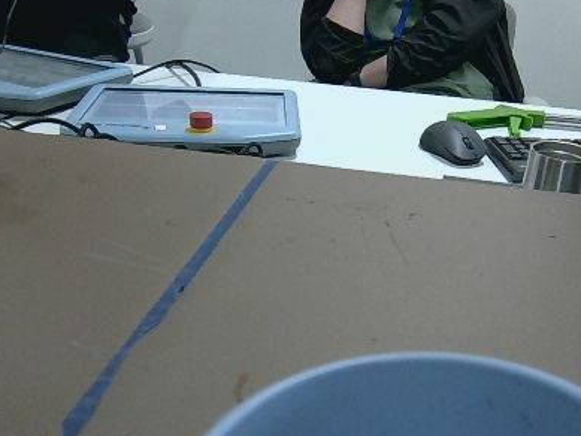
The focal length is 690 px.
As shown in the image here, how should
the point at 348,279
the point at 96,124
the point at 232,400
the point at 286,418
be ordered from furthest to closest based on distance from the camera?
the point at 96,124 → the point at 348,279 → the point at 232,400 → the point at 286,418

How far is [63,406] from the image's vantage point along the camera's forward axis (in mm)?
305

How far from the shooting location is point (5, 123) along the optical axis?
38.15 inches

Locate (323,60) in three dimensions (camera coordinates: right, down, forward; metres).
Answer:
(0.078, -0.365, 1.631)

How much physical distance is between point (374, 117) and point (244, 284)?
72.1cm

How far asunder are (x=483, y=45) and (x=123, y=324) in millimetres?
1418

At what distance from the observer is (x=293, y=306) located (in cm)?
38.4

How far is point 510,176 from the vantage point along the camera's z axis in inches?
33.70

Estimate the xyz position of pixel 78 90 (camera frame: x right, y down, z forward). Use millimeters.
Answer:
(-305, -184, 1047)

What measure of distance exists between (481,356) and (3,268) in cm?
27.6

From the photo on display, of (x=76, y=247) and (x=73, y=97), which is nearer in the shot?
(x=76, y=247)

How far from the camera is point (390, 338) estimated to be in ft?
1.176

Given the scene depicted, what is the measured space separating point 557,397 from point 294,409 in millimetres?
54

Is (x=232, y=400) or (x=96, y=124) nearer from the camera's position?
(x=232, y=400)

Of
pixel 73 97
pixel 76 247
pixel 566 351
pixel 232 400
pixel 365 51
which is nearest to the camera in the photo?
pixel 232 400

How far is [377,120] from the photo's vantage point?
1.065 meters

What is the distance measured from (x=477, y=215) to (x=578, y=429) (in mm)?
384

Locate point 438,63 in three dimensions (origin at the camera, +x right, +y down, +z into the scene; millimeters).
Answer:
(331, -345, 1544)

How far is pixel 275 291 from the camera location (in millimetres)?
399

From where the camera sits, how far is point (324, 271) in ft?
1.386

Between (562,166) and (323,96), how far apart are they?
25.60 inches

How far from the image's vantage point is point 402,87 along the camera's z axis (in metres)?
1.586

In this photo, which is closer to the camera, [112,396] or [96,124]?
[112,396]
